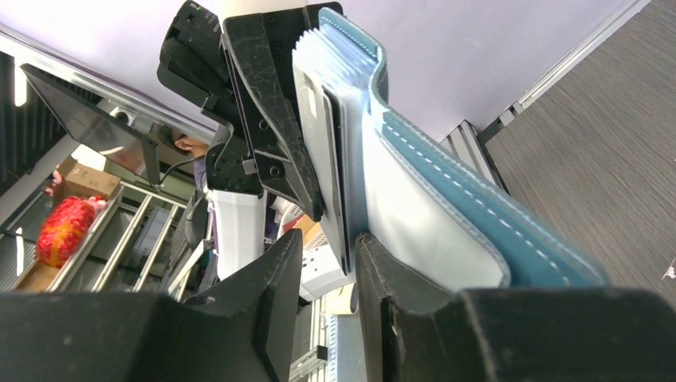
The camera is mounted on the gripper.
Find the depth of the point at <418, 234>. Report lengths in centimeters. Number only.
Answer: 9.9
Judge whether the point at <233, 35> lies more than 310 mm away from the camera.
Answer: Nope
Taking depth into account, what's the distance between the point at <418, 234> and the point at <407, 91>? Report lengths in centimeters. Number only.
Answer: 59.5
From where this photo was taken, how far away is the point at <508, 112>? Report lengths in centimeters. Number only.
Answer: 61.4
